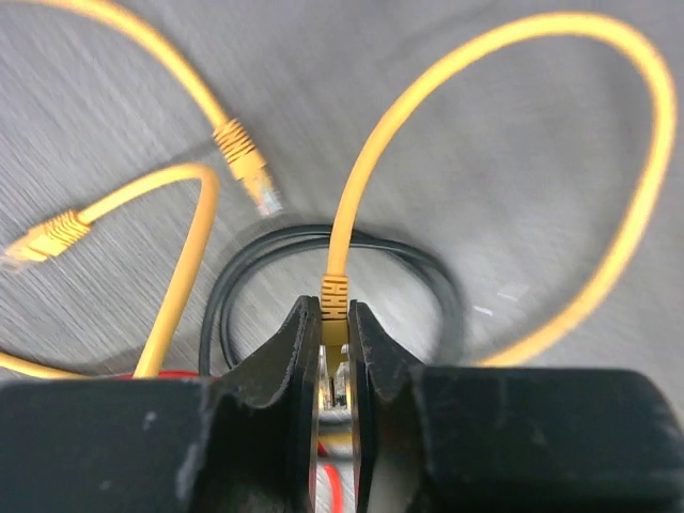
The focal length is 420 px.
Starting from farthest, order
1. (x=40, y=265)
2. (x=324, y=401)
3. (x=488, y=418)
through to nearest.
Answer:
1. (x=40, y=265)
2. (x=324, y=401)
3. (x=488, y=418)

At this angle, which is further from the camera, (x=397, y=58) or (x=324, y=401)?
(x=397, y=58)

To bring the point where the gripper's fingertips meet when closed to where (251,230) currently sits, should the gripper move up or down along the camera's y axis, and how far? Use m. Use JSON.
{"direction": "up", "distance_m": 0.032}

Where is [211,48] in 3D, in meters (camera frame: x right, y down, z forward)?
(-0.055, -0.088, 0.174)

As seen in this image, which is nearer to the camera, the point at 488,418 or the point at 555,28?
the point at 488,418

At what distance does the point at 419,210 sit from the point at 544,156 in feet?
0.207

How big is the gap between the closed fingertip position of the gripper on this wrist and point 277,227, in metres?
0.067

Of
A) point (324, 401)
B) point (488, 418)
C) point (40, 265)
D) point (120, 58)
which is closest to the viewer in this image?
point (488, 418)

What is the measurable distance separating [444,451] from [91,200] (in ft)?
0.676

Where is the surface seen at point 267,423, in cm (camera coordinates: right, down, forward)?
(-0.8, 1.8, 4.6)

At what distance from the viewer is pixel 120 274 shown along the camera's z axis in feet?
0.669

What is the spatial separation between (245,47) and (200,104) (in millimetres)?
30

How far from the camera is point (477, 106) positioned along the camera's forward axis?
0.187m

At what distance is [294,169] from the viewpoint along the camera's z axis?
0.192 metres

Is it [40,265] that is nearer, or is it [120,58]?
[120,58]

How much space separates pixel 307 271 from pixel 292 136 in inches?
2.55

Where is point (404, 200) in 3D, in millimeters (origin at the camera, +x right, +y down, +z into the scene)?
(29, -28, 199)

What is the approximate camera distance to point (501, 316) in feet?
0.725

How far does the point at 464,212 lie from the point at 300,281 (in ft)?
0.284

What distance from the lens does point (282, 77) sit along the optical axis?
0.587 feet

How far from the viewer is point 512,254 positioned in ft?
0.689

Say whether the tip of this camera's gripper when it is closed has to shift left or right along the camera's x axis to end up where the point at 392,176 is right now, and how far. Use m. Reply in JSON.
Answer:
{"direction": "right", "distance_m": 0.026}

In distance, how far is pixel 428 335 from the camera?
0.729 feet

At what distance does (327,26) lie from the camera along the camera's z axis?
0.174 m

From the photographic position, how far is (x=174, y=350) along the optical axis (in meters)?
0.219

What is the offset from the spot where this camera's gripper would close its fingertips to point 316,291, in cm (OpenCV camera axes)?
(-1.0, -0.2, 6.3)

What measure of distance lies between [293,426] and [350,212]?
7.8 cm
